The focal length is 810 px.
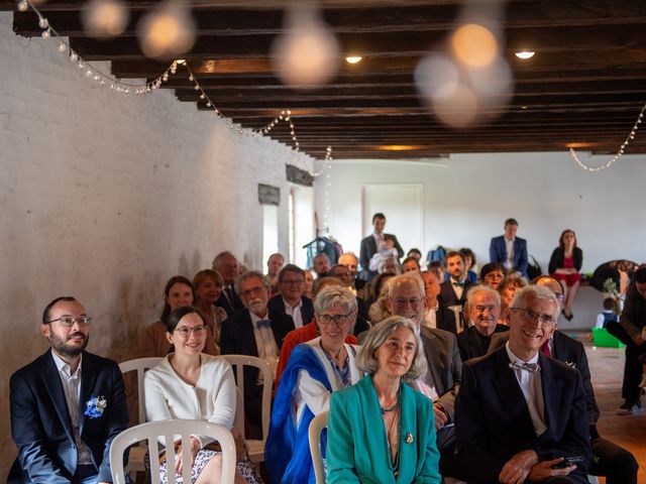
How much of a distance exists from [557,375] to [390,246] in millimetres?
8871

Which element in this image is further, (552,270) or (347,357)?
(552,270)

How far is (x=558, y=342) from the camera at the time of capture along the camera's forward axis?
4.15 meters

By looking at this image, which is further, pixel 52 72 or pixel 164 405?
pixel 52 72

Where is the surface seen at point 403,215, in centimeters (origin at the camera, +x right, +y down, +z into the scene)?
(146, -49, 1477)

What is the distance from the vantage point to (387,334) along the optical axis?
316cm

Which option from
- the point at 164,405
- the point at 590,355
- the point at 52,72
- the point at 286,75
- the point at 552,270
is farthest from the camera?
the point at 552,270

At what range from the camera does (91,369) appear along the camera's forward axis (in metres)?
3.55

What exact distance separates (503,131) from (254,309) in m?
5.52

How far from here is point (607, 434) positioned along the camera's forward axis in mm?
6230

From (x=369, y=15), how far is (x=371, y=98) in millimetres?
2776

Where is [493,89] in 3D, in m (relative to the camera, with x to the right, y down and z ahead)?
(1.40, -1.25, 6.65)

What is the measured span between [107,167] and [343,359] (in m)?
2.43

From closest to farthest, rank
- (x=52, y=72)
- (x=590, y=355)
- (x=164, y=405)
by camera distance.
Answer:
(x=164, y=405) < (x=52, y=72) < (x=590, y=355)

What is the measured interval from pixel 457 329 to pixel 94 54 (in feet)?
10.9

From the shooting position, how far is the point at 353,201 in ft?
48.5

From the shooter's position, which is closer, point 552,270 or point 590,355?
point 590,355

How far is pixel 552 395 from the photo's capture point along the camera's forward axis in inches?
132

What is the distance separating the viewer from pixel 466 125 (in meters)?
9.00

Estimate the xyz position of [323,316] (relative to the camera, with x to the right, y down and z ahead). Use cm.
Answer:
(0, 35, 379)

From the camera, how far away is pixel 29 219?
422cm

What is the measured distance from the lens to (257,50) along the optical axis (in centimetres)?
503

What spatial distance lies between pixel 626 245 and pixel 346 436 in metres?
12.4
